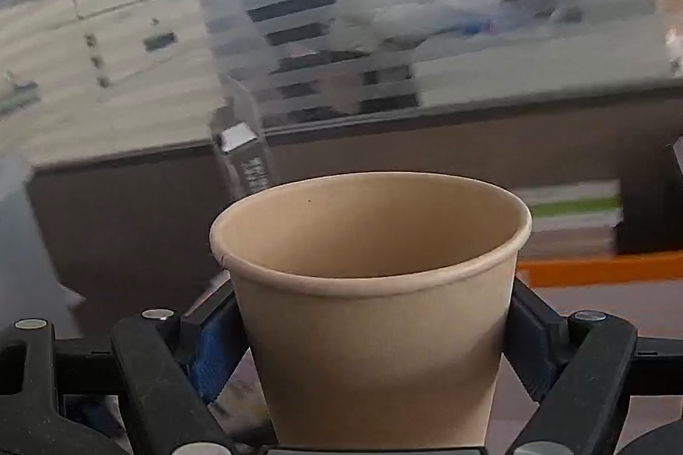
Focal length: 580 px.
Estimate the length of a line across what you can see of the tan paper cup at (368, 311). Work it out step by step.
Real size ≈ 4.9 cm
Endpoints: (240, 311), (508, 311)
Size in pixels = 508 - 240 = 268 px
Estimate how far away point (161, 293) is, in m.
0.507
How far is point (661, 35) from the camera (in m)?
0.317
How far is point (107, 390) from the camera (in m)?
0.084
